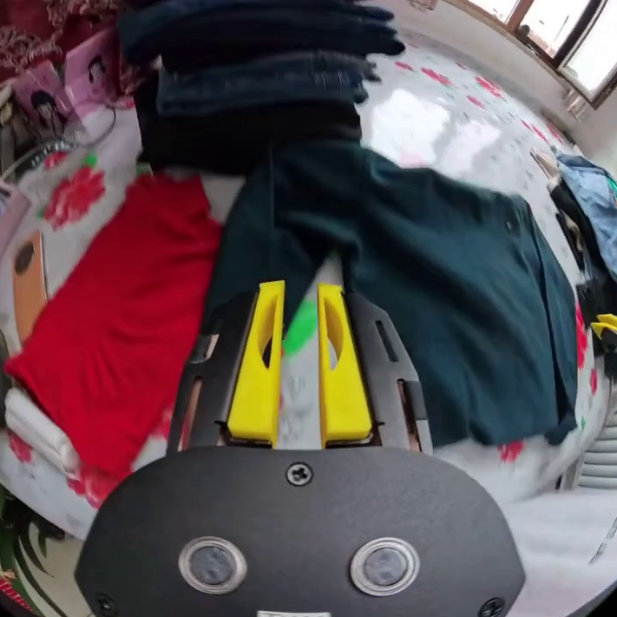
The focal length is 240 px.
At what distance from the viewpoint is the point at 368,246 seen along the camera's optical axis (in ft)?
1.087

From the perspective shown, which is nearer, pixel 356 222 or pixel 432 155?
pixel 356 222

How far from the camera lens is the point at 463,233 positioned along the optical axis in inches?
14.99

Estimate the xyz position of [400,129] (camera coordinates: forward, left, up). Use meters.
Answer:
(0.453, -0.221, 0.415)

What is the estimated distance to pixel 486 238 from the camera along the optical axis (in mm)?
384

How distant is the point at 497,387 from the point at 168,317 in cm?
47.0

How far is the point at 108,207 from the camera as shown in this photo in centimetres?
29.4

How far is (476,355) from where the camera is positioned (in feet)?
1.011

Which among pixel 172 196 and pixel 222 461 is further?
pixel 172 196

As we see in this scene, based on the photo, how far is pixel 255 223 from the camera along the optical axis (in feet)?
0.923

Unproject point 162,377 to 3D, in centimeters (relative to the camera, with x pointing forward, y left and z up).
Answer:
(24.6, 16.6, -8.2)

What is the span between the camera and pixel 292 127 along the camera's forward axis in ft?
0.992

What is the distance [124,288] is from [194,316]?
0.341ft

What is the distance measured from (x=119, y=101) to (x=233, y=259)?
2.040 ft

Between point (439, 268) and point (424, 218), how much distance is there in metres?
0.094

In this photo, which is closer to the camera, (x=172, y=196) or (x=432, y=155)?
(x=172, y=196)

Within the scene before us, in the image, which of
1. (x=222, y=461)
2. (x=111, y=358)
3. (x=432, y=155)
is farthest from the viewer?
(x=432, y=155)

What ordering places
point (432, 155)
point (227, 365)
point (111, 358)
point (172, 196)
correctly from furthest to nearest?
1. point (432, 155)
2. point (172, 196)
3. point (111, 358)
4. point (227, 365)

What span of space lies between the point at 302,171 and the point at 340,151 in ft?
0.219

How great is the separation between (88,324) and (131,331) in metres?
0.069

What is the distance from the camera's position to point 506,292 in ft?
1.165

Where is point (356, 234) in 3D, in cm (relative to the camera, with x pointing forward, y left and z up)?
(32.5, -6.7, 10.2)

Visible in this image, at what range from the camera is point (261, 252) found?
0.926 ft
